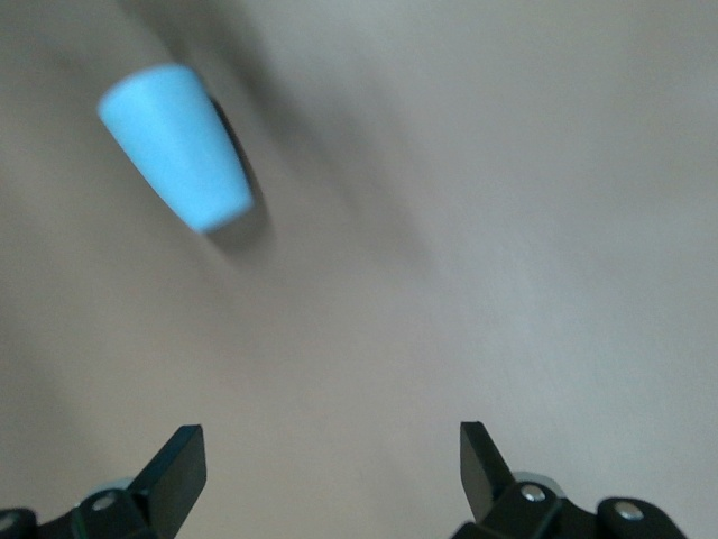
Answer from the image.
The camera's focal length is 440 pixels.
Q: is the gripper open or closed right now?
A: the gripper is open, with its two fingers spread wide apart.
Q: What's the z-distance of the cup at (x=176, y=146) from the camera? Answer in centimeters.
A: 31.3 cm
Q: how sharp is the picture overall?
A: a bit soft and blurry
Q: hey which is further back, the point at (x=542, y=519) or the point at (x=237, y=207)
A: the point at (x=237, y=207)
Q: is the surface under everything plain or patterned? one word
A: plain
